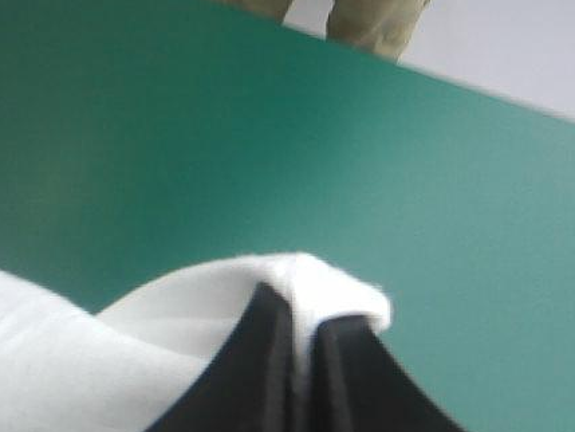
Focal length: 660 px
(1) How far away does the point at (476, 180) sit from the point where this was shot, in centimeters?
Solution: 66.6 cm from the camera.
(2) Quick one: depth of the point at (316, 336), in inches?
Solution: Roughly 3.9 in.
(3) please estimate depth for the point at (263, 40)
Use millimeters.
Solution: 765 mm from the camera.
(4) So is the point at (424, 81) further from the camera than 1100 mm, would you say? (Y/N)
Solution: N
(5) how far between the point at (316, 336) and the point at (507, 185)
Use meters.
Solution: About 0.608 m apart.
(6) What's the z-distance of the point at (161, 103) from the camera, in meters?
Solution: Maybe 0.695 m.
